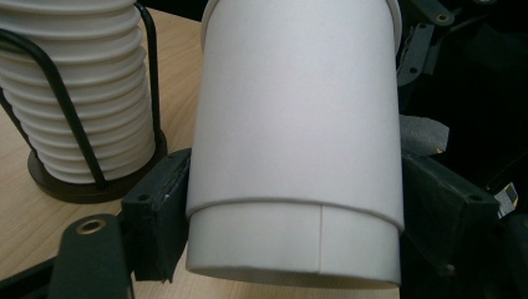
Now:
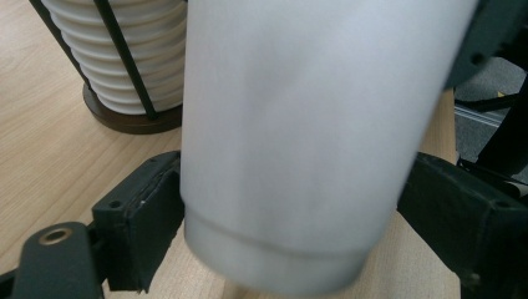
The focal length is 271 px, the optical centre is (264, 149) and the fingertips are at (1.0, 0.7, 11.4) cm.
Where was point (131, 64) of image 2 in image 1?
[82, 137]
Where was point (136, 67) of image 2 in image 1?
[87, 140]
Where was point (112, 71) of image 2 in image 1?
[62, 143]
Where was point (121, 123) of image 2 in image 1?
[66, 193]
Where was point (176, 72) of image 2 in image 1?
[129, 143]
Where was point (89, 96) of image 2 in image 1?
[34, 165]
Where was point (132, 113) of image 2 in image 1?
[80, 183]
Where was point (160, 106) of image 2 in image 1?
[110, 175]
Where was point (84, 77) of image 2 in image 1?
[31, 147]
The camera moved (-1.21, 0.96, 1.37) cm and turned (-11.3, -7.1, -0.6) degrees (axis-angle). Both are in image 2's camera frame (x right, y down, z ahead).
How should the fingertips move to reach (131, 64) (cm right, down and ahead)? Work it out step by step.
In image 1: (82, 137)
Lens distortion: small, but there's too little parallax to triangulate reliably
Depth by eye ≈ 16.9 cm
Right of the camera = (x − centre x) × depth ÷ focal length = (131 − 264) × 16.9 ÷ 271 = -8.3 cm
Down from the camera = (y − centre y) × depth ÷ focal length = (64 − 149) × 16.9 ÷ 271 = -5.3 cm
Offset = (right, down, depth) − fingertips = (-8.3, -5.3, 16.9) − (1.0, 0.7, 11.4) = (-9.3, -6.0, 5.5) cm
Between the fingers? no
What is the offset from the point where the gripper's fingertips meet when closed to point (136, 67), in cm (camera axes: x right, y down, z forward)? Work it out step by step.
In image 1: (87, 140)
Lens distortion: small
Corrected for the turn = (87, 140) rotated by (11.3, 7.1, 0.6) degrees = (128, 86)
Shift in y = 86 − 67 = 19 px
Pixels from centre = 86 − 149 = -63 px
Depth = (focal length × move down − pixels from centre × move ahead) ÷ shift = (271 × 0.96 − (-63) × 1.37) ÷ 19 = (260.16 − (-86.31)) ÷ 19 = 346.47 ÷ 19 = 18.2 cm
Right of the camera = (x − centre x) × depth ÷ focal length = (136 − 264) × 18.2 ÷ 271 = -8.6 cm
Down from the camera = (y − centre y) × depth ÷ focal length = (67 − 149) × 18.2 ÷ 271 = -5.5 cm
Offset = (right, down, depth) − fingertips = (-8.6, -5.5, 18.2) − (1.0, 0.7, 11.4) = (-9.6, -6.2, 6.8) cm
Between the fingers? no
